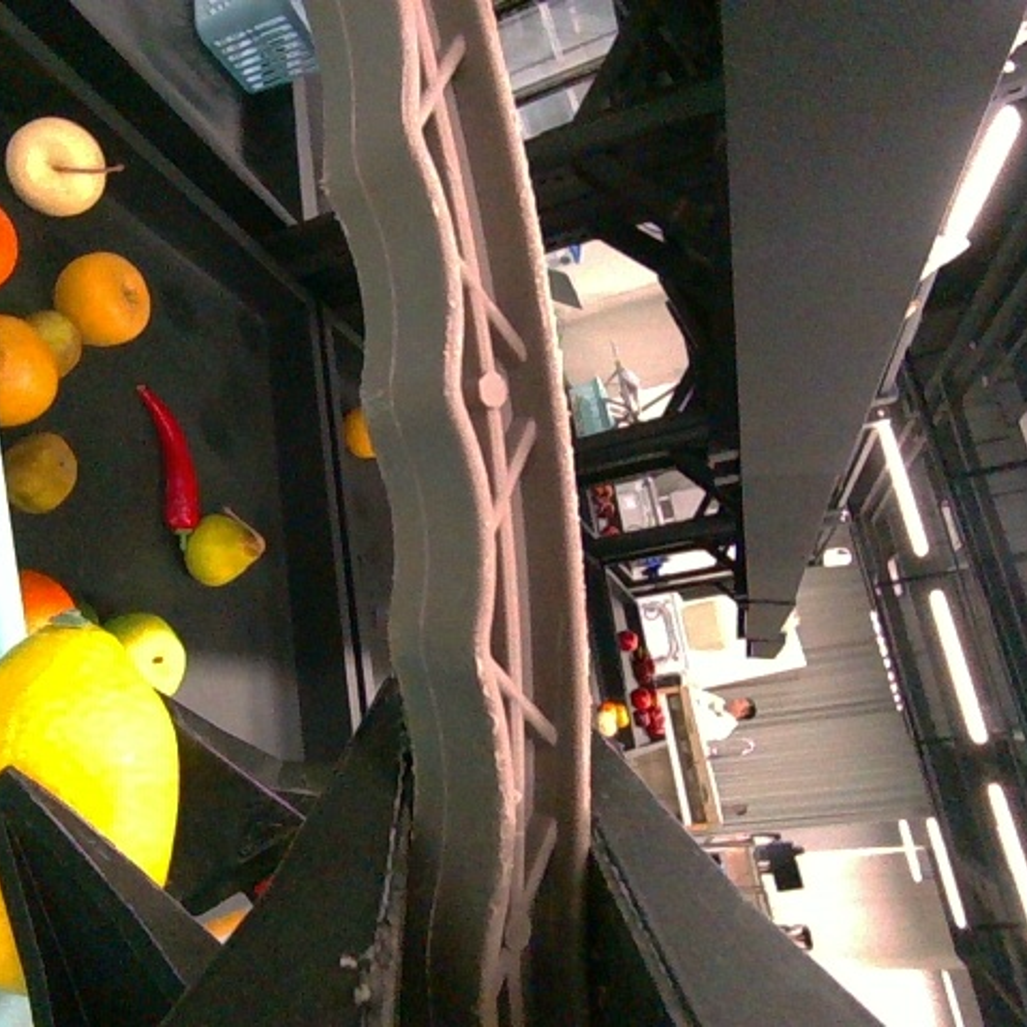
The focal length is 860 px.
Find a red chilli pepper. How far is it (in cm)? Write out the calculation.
Position in the image: (167, 458)
Opposite edges: (159, 396), (187, 531)
Size in the image = sqrt((187 - 159)**2 + (531 - 396)**2) = 138 px
Physical size ~ 13.8 cm
Depth = focal length * physical size / size in the image = 860 * 13.8 / 138 = 86.0 cm
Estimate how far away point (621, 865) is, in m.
0.066
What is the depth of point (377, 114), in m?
0.072
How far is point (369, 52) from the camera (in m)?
0.072
